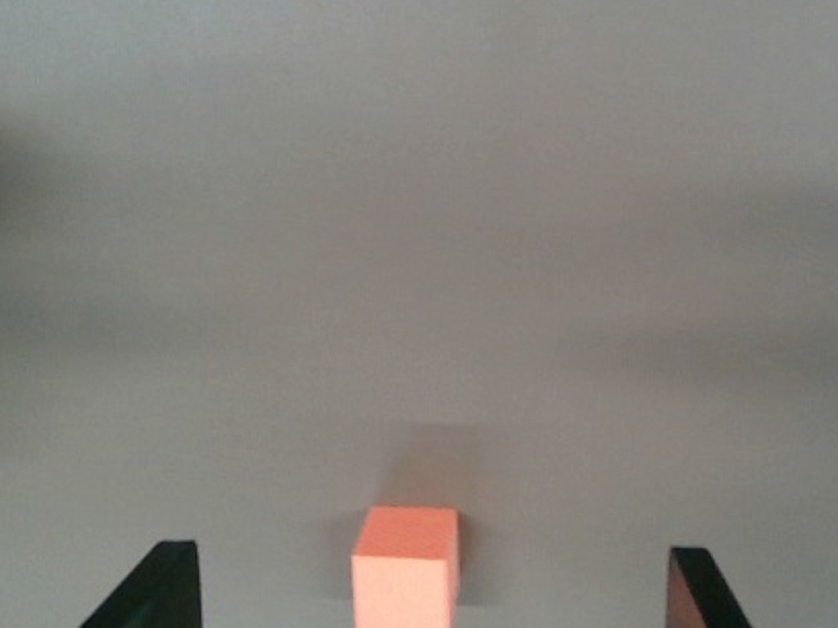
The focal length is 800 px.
**Question:** If only the gripper can move, must it move right to line up with the orange block at <403, 557>? Reply YES or NO.
**Answer:** NO.

**Question:** Would 0.8 m of travel straight ahead put the fingertips further forward than the orange block at <403, 557>? Reply YES or NO.
**Answer:** YES.

